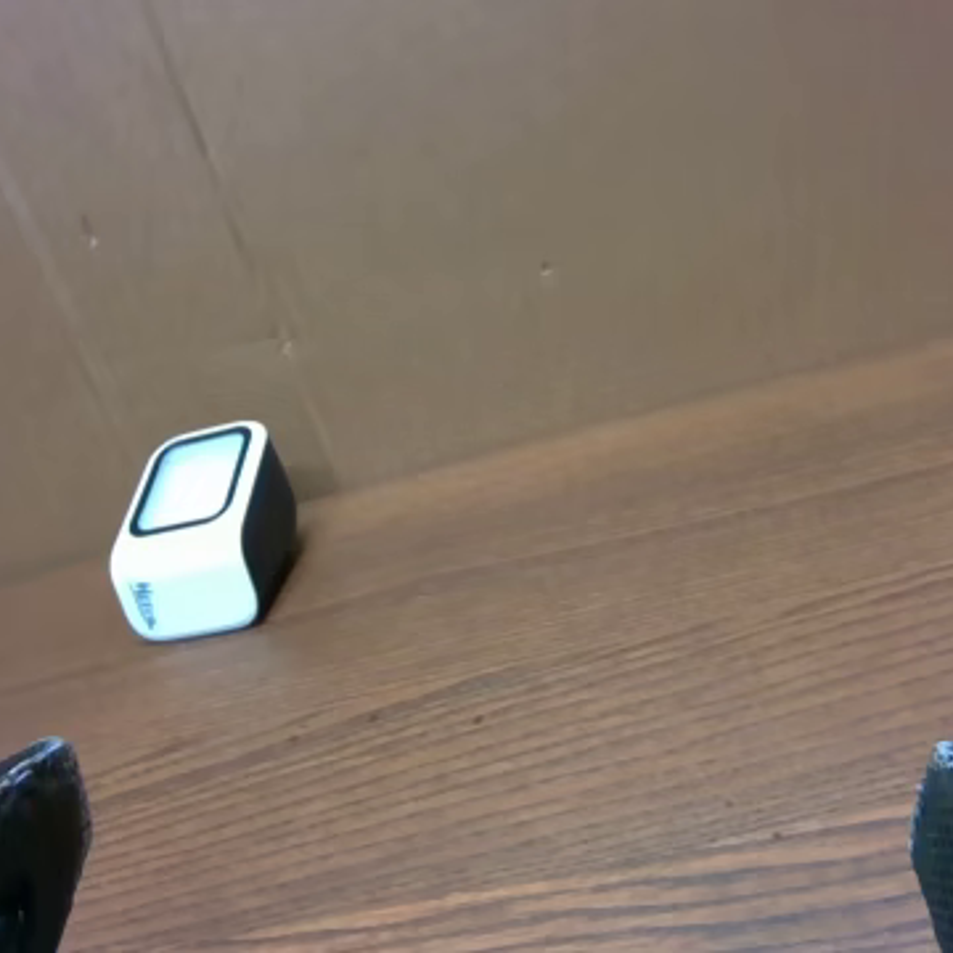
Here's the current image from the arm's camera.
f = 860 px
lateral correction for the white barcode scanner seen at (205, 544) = left
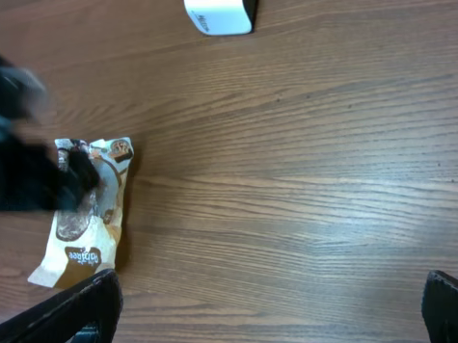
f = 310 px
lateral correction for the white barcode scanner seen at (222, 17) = left
